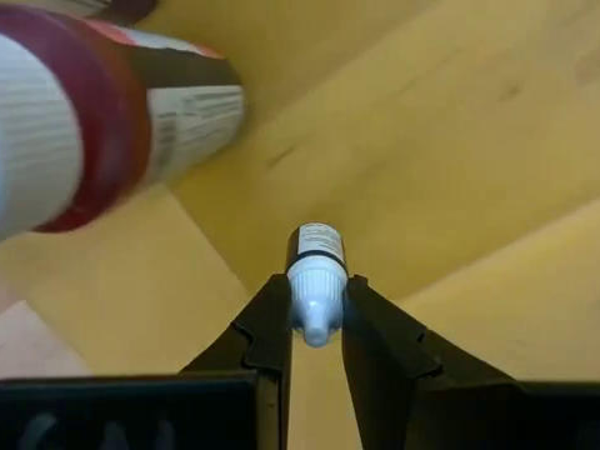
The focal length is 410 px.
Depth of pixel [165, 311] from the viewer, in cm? 16.3 centimeters.
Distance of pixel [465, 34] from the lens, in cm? 12.1 centimeters.
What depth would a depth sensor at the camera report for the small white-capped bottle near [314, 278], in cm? 10.0 centimeters.
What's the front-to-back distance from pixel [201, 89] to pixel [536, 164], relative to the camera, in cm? 2.6 centimeters.
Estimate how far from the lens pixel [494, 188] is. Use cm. 13.3 centimeters.
